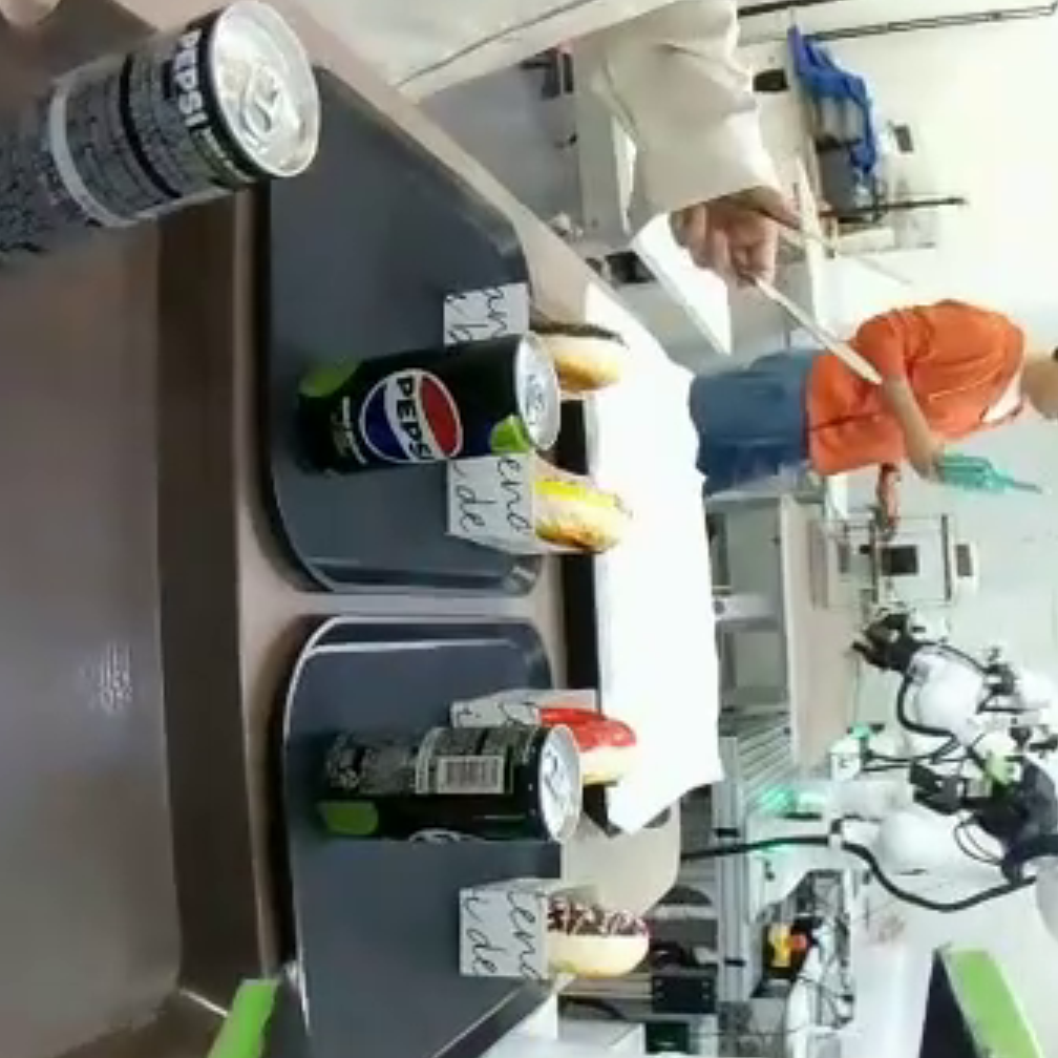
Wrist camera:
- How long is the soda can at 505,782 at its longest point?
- 118 mm
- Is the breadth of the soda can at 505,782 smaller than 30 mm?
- no
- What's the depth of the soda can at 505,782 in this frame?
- 490 mm
